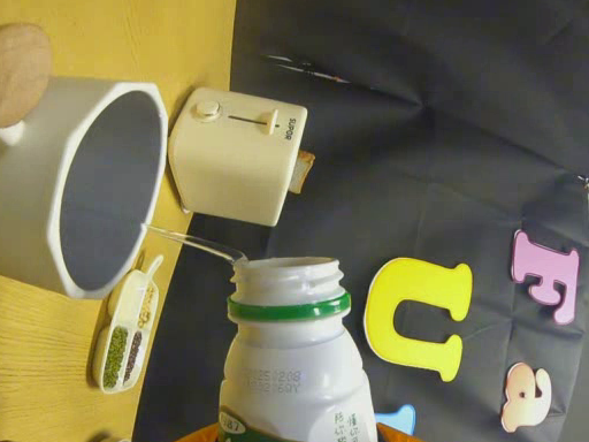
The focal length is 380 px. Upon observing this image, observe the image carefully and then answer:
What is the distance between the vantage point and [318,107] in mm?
916

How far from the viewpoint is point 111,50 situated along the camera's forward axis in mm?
243

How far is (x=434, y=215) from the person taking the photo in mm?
870

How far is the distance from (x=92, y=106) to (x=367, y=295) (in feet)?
2.476

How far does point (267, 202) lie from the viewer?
0.487 m

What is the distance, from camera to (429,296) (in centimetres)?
79.5

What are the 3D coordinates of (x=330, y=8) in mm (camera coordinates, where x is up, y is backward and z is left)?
(558, -722, -75)

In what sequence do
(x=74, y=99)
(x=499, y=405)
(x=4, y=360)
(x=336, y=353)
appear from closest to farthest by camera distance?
(x=74, y=99) → (x=336, y=353) → (x=4, y=360) → (x=499, y=405)

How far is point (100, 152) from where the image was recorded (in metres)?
0.123

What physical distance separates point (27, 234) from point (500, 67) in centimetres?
100.9

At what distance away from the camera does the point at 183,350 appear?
0.644m

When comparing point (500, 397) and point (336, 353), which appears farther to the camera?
point (500, 397)

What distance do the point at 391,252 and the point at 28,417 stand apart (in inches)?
29.87

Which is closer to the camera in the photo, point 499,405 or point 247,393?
point 247,393

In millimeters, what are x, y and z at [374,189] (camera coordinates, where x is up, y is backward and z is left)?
(88, -866, -184)

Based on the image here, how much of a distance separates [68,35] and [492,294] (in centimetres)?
96.9

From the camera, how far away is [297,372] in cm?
9.5

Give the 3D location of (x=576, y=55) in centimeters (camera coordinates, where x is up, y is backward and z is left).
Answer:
(51.5, -64.4, -67.4)

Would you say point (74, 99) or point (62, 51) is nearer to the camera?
point (74, 99)

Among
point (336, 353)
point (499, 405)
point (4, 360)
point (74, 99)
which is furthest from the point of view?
point (499, 405)

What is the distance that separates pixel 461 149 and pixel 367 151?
0.943 feet

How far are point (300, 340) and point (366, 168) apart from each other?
820mm

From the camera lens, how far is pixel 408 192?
878 mm
